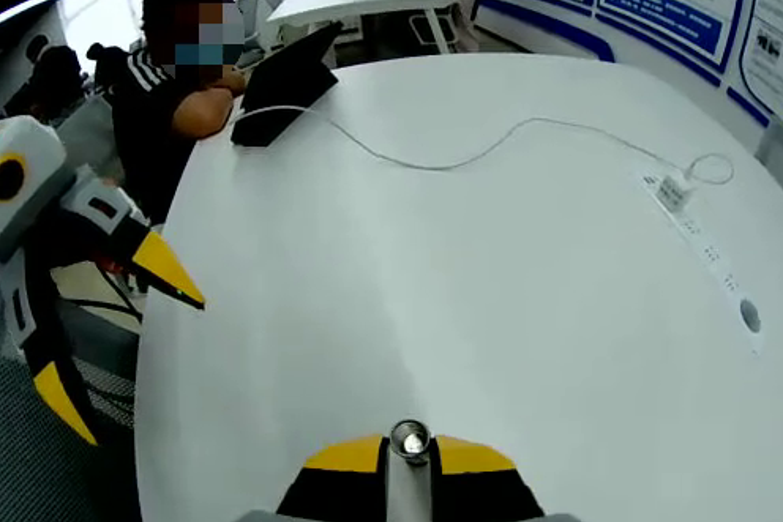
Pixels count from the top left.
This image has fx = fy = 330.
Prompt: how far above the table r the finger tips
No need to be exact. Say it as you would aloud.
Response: Three inches

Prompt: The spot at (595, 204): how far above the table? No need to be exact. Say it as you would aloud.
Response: Zero inches

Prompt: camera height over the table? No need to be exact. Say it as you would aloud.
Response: Eight inches

